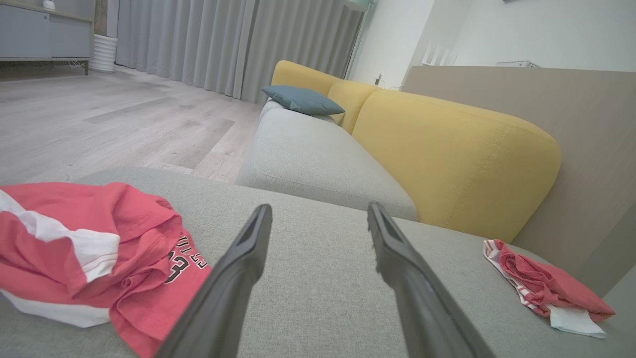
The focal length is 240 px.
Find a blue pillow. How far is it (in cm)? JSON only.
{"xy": [301, 100], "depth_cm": 167.0}
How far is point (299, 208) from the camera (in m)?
0.45
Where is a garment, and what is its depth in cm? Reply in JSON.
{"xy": [102, 262], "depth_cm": 17.9}
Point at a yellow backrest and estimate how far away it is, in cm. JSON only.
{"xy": [471, 159], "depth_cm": 67.9}
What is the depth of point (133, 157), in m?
1.14
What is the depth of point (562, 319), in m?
0.35
